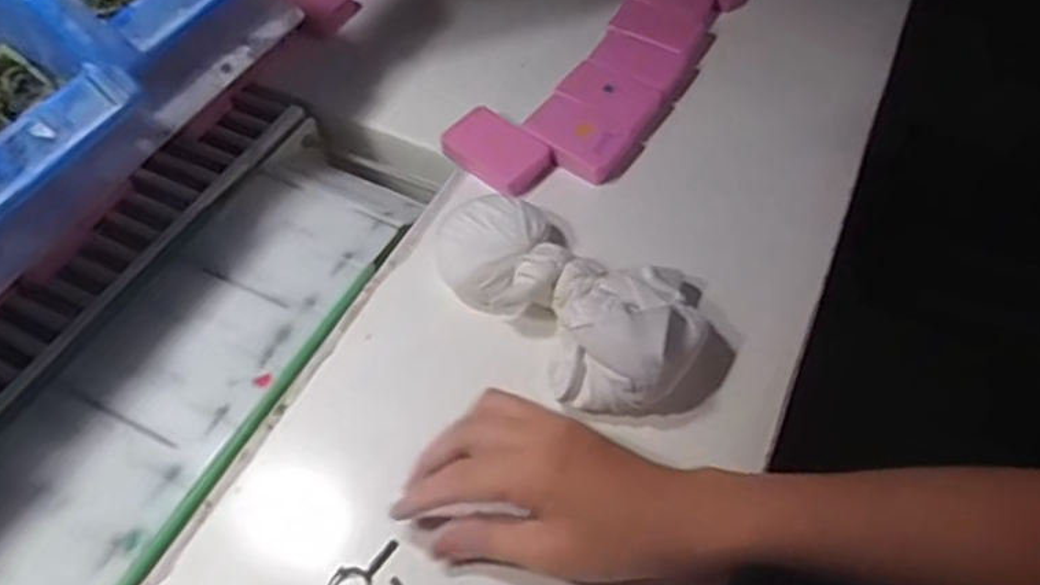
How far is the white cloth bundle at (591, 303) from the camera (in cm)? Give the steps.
Edge pixels: (433, 235), (699, 357)
Real span ≈ 17.5 cm
Span in the image = √((699 − 433)² + (357 − 235)²) = 293 px
Focal length ≈ 800 px
Depth = focal length × real span / span in the image = 800 × 17.5 / 293 = 47.8 cm
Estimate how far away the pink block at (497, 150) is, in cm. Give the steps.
Edge pixels: (454, 123), (539, 181)
Real span ≈ 7.3 cm
Span in the image = √((539 − 454)² + (181 − 123)²) = 103 px
Depth = focal length × real span / span in the image = 800 × 7.3 / 103 = 56.7 cm
